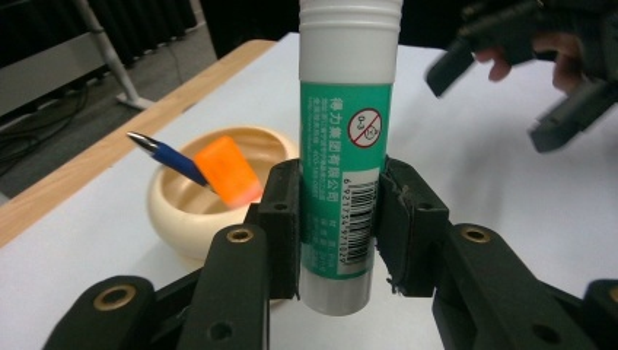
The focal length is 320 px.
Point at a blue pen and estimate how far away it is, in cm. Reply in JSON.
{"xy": [163, 155], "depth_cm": 19.0}
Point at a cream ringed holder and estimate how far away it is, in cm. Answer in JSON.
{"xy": [175, 212], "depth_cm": 17.0}
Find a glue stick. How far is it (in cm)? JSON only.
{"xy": [347, 146], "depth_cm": 8.6}
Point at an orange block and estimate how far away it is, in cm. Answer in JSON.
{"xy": [229, 171], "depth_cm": 19.7}
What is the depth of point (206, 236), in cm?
16.4
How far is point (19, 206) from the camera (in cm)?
36.1
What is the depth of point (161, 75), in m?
1.99
